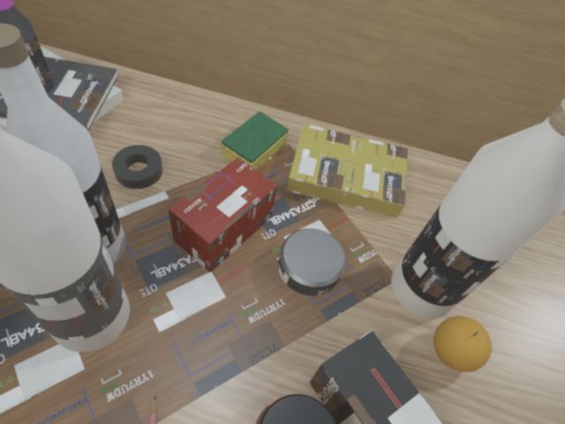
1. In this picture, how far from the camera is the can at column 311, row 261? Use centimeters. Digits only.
54.0
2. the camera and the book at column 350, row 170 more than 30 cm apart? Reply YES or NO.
YES.
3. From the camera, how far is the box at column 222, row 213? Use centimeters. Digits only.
52.0
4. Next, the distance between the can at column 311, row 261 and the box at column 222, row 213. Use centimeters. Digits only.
12.6
